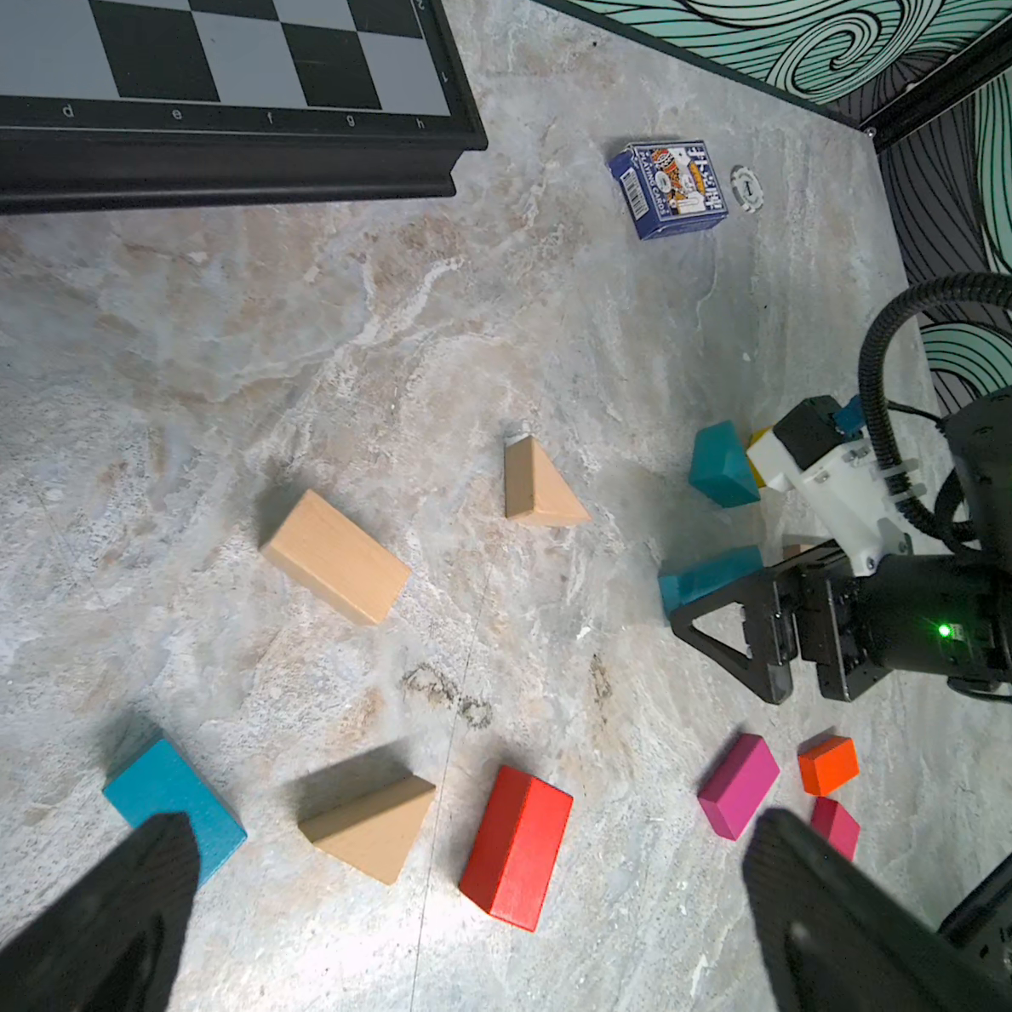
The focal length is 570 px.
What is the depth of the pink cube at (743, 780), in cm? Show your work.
Actual size ≈ 6.3 cm
Edge pixels: (712, 826), (768, 745)
Apparent size = sqrt((768 - 712)^2 + (826 - 745)^2) = 98 px
Depth = focal length * actual size / apparent size = 570 * 6.3 / 98 = 36.6 cm
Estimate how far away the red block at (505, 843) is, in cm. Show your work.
Actual size ≈ 3.8 cm
Edge pixels: (478, 834), (555, 861)
Apparent size = sqrt((555 - 478)^2 + (861 - 834)^2) = 82 px
Depth = focal length * actual size / apparent size = 570 * 3.8 / 82 = 26.4 cm
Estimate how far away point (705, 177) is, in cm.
43.6
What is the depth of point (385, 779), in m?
0.272
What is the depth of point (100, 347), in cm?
24.5
